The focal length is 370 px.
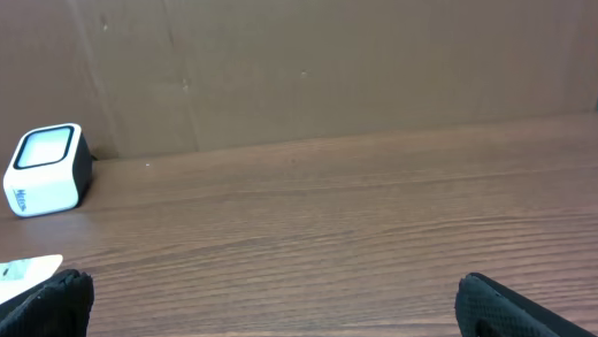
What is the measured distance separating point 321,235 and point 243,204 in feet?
0.404

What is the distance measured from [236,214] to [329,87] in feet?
0.897

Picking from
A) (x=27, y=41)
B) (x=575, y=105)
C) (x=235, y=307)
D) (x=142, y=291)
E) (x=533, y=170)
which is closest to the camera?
(x=235, y=307)

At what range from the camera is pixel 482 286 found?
0.087 m

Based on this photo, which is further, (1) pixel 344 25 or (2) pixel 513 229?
(1) pixel 344 25

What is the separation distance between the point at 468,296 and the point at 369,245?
30.2 centimetres

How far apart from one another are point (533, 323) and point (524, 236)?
1.186 feet

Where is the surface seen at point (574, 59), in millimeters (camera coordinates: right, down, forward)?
(443, -177, 612)

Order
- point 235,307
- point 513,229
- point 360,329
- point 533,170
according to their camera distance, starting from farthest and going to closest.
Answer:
point 533,170
point 513,229
point 235,307
point 360,329

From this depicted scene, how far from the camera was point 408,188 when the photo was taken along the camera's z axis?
1.578ft

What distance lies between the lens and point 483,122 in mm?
643

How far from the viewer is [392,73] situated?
0.606 metres

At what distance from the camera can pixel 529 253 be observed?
36.0 centimetres

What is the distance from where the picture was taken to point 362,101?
2.056 feet

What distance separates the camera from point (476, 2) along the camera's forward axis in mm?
564

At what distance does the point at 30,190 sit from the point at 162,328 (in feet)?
1.023

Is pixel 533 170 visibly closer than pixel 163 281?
No

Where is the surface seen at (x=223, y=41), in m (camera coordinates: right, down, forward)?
(-0.118, -0.198, 0.570)

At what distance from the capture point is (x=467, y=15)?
57.1cm

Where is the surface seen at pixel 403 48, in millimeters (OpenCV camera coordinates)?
(164, -189, 590)

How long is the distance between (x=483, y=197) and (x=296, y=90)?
31.9cm

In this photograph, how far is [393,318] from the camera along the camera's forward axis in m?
0.309
